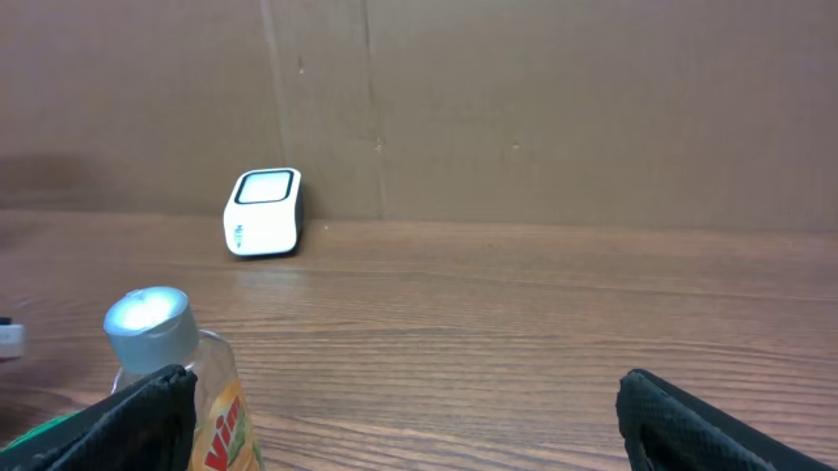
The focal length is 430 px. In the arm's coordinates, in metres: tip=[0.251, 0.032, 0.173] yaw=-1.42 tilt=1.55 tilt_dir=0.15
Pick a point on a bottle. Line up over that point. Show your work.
Bottle: pixel (155, 335)
Going straight down, the gripper lands: below the picture
Offset right in the picture ≈ -0.106 m
Offset up in the picture ≈ 0.063 m
Picture right, in the arm's axes = (cos(yaw), sin(yaw)) = (cos(-1.42), sin(-1.42)) = (0.150, -0.989)
Picture up, in the arm's axes = (-sin(yaw), cos(yaw)) = (0.989, 0.150)
Move = offset right · picture right + offset up · picture up = -0.106 · (0.150, -0.989) + 0.063 · (0.989, 0.150) = (0.046, 0.114) m
Target = tip + move = (0.251, 0.032) + (0.046, 0.114) = (0.297, 0.146) m
Distance to move = √(0.046² + 0.114²) = 0.123 m
Lined up already (within 0.02 m)? 0.123 ≥ 0.02, so no
